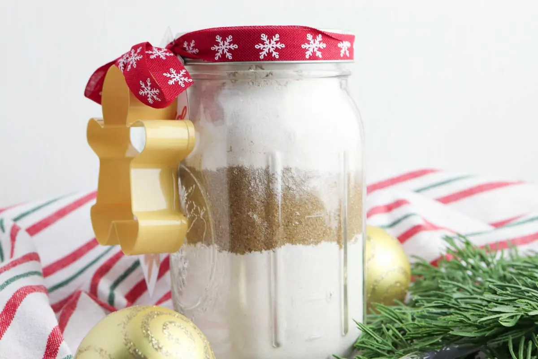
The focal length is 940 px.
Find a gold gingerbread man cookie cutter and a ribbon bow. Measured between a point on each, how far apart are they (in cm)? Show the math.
Gold gingerbread man cookie cutter: at (139, 174), depth ≈ 47.7 cm
Ribbon bow: at (145, 76), depth ≈ 46.0 cm
Offset across the image ≈ 4.8 cm
Depth offset = 47.7 − 46.0 = 1.7 cm
Total distance = √(offset across the image² + depth offset²) = √(4.8² + 1.7²) = 5.1 cm
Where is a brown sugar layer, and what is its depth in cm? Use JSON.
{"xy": [269, 207], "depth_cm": 46.5}
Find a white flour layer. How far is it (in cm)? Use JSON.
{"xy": [274, 123], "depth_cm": 46.0}
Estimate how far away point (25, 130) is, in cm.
73.6
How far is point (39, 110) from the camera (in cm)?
73.6
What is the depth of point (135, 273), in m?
0.62
